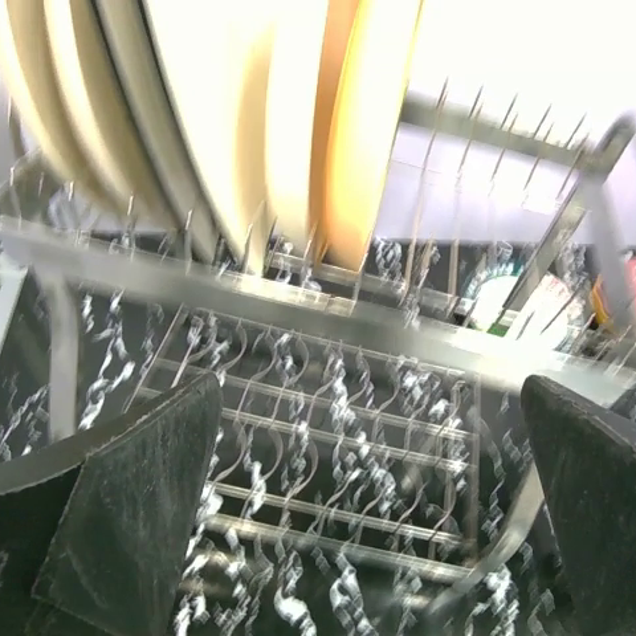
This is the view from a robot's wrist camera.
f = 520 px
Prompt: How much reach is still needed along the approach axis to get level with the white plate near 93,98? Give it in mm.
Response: Around 133 mm.

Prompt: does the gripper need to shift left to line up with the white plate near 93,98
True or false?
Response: True.

